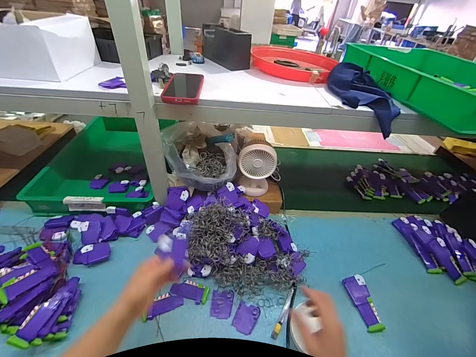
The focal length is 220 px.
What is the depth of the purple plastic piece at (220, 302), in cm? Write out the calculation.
Edges: (223, 290), (223, 319)
True size across the line of sight: about 6.9 cm
Apparent size = 319 - 290 = 29 px
Distance from the camera = focal length * true size / apparent size = 220 * 6.9 / 29 = 52.3 cm
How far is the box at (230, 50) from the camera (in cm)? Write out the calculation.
Edges: (202, 47), (251, 47)
True size across the line of sight: about 16.1 cm
Apparent size = 251 - 202 = 49 px
Distance from the camera = focal length * true size / apparent size = 220 * 16.1 / 49 = 72.3 cm
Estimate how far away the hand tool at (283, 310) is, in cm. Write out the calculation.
Edges: (296, 286), (273, 339)
True size across the line of sight: about 13.6 cm
Apparent size = sqrt((296 - 273)^2 + (339 - 286)^2) = 58 px
Distance from the camera = focal length * true size / apparent size = 220 * 13.6 / 58 = 51.6 cm
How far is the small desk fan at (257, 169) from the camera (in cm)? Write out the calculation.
Edges: (257, 141), (257, 196)
True size across the line of sight: about 17.4 cm
Apparent size = 196 - 141 = 55 px
Distance from the camera = focal length * true size / apparent size = 220 * 17.4 / 55 = 69.6 cm
